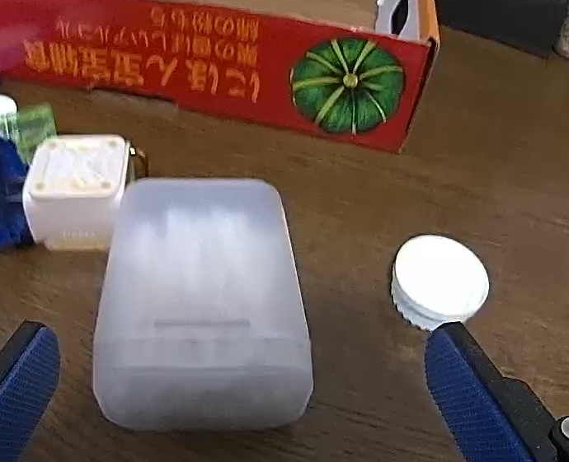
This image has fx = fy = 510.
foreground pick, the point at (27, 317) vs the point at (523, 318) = The point at (27, 317)
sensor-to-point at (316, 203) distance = 24.1 centimetres
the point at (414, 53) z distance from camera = 22.8 centimetres
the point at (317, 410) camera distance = 16.9 centimetres
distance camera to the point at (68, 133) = 25.8 centimetres
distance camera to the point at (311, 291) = 20.5 centimetres
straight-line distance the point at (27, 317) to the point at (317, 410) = 11.4 centimetres
